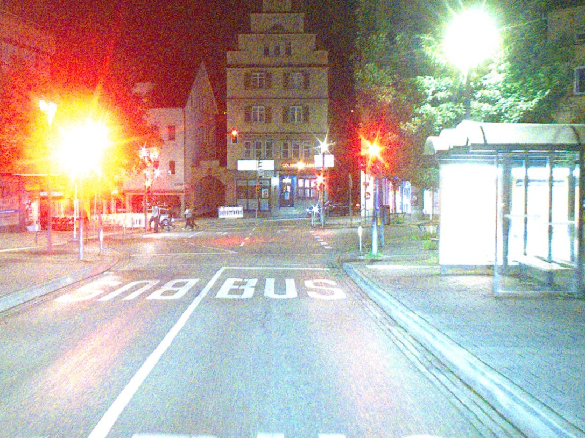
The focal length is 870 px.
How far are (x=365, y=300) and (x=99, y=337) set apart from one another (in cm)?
550

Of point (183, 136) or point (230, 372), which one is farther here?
point (183, 136)

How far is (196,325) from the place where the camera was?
443 inches

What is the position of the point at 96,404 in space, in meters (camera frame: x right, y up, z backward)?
(-1.51, -1.36, -6.70)

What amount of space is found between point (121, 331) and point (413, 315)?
3792 millimetres

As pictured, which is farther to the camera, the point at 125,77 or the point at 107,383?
the point at 125,77

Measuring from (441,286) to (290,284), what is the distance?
348 centimetres

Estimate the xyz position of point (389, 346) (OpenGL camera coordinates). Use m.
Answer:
(1.08, -1.36, -9.76)

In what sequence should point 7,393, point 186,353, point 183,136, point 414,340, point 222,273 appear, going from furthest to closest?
point 183,136 → point 222,273 → point 414,340 → point 186,353 → point 7,393

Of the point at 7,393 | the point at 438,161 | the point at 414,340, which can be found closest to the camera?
the point at 7,393

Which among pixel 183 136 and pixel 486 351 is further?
pixel 183 136

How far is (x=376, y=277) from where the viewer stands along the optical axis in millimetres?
16878

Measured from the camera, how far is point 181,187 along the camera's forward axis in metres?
79.7

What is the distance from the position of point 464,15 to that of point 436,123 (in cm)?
245

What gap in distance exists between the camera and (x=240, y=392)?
7.22m

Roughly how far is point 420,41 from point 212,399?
15.9 m

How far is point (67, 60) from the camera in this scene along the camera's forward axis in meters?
52.6

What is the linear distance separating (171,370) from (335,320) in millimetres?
4226

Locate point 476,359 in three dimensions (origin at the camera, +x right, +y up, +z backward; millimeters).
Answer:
(1692, -1233, -8028)

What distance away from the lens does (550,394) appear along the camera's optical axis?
645 cm

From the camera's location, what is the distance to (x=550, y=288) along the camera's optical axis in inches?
584

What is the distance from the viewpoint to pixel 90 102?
50.8 metres

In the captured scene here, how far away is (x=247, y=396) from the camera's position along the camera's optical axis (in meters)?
7.15
